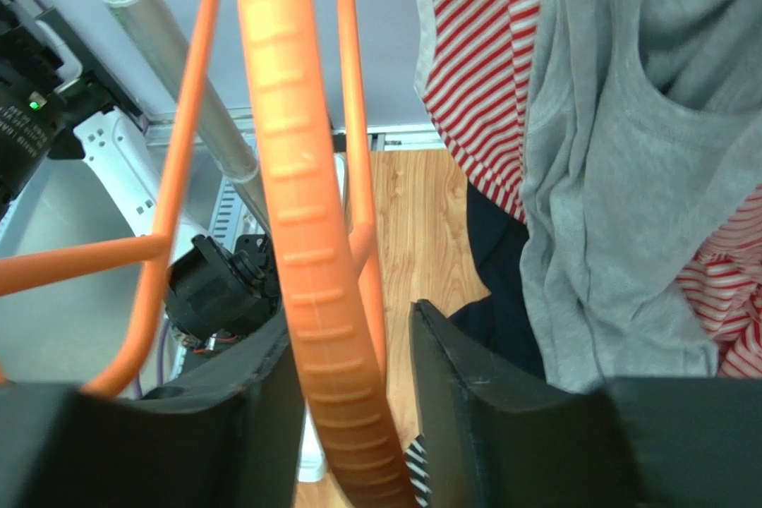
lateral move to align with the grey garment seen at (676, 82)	14 centimeters right.
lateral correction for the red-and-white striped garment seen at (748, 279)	27 centimeters right.
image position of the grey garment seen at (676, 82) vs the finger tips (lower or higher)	Higher.
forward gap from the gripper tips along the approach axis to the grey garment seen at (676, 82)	11 centimeters.
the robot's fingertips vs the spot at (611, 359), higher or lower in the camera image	Higher.
